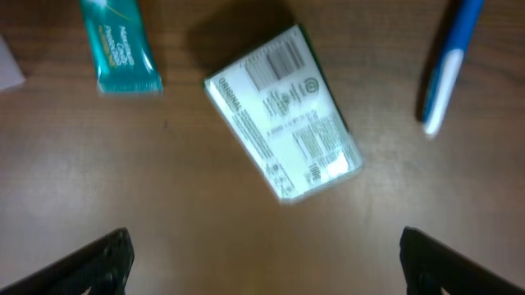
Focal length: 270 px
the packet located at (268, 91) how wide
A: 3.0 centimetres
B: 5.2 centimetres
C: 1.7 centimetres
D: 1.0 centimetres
B: 5.2 centimetres
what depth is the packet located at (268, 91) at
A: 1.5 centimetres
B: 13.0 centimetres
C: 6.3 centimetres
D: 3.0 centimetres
B: 13.0 centimetres
